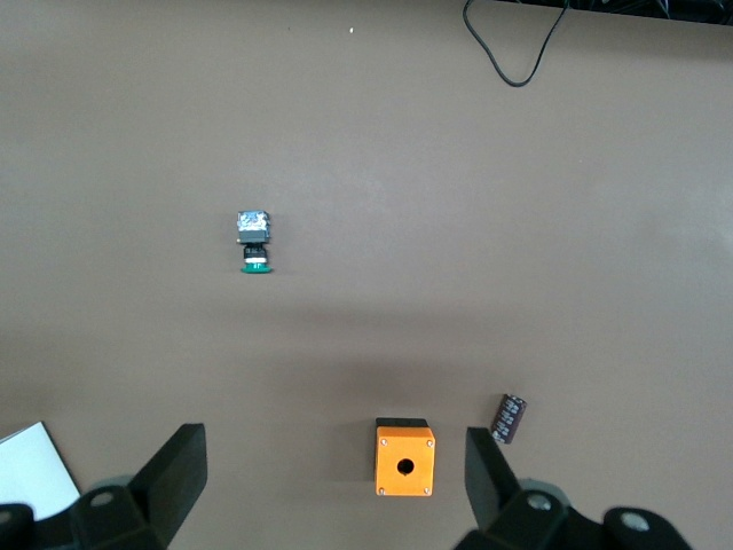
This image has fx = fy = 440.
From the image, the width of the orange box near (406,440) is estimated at 7.5 cm.
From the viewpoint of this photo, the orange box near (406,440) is 56.1 cm away.
